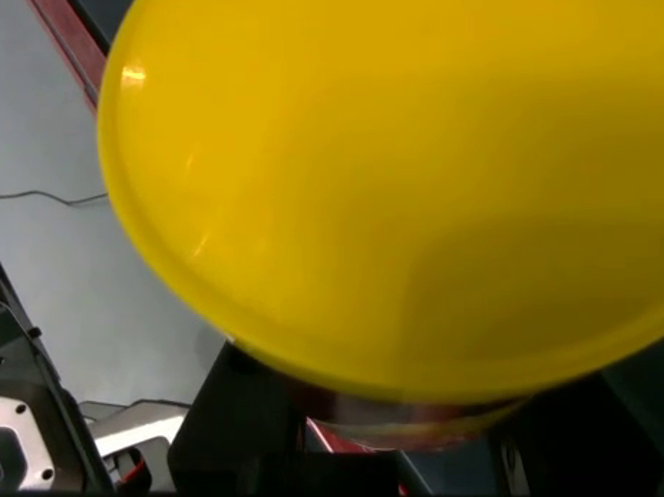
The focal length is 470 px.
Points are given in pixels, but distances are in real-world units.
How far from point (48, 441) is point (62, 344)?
97.2 cm

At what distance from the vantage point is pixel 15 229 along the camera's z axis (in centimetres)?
136.9

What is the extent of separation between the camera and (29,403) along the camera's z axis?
392 mm

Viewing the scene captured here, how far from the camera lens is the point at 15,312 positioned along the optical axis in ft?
1.44

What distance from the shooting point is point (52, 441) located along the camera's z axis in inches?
14.99

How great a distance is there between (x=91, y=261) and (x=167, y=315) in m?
0.29

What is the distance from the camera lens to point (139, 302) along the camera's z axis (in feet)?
4.09

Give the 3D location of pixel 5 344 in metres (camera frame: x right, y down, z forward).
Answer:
(-0.293, 0.087, 0.430)

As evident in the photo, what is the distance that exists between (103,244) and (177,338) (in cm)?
36.7

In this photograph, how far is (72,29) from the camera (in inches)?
17.24

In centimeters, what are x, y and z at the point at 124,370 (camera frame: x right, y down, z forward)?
(-51.6, 30.4, 118.3)

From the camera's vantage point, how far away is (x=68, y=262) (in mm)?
1317

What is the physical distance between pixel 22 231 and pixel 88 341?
413mm

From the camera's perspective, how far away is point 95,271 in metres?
1.30

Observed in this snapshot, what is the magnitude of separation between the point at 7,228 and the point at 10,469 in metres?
1.23

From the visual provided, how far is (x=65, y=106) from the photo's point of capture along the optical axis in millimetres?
1521

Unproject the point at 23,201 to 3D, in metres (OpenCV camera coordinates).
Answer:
(-0.904, -0.139, 1.405)
